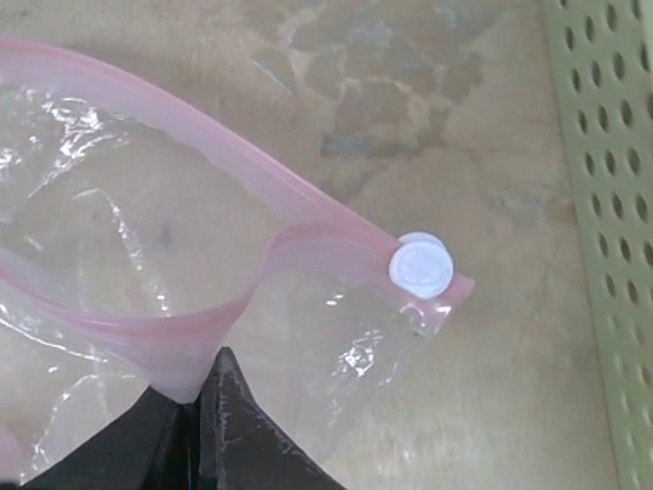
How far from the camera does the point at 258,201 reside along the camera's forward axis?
26.6 centimetres

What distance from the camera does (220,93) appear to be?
26.1 centimetres

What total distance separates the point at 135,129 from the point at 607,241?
0.176 meters

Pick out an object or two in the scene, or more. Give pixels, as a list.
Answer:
- zipper (321, 228)

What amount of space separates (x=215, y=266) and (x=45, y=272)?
0.221 ft

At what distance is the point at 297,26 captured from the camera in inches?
10.30

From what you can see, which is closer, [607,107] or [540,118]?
[607,107]

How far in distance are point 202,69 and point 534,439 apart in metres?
0.198

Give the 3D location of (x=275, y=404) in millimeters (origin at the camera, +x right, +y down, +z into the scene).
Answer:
(-21, 63, 270)

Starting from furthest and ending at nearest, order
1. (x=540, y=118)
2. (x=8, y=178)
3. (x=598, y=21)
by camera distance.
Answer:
(x=540, y=118) → (x=8, y=178) → (x=598, y=21)

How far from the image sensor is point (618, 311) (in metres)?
0.255

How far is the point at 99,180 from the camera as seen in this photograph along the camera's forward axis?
0.844 ft

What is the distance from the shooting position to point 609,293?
26.1cm

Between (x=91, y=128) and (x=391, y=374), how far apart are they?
0.150 metres

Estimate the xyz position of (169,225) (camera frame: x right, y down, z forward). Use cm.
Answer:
(-6.2, -0.8, 26.2)

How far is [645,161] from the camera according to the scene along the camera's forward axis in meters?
0.214

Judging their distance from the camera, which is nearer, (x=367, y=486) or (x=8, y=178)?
(x=8, y=178)

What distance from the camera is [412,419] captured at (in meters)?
0.280
